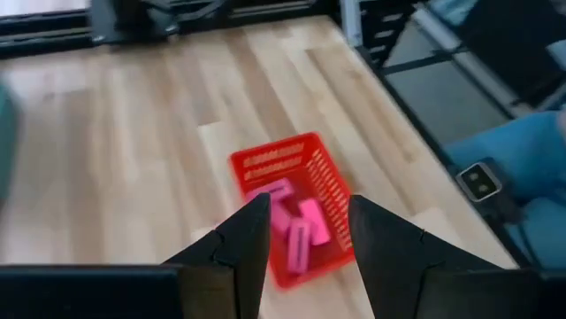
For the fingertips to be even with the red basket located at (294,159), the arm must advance 25 centimeters.
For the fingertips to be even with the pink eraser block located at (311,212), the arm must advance 21 centimeters.
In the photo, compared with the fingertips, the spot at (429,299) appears lower.
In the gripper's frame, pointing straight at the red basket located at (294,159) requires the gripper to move down.
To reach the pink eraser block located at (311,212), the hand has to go right.
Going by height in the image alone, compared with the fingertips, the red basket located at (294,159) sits higher.
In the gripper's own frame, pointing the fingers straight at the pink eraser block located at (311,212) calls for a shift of 2 centimeters to the right and 12 centimeters down.
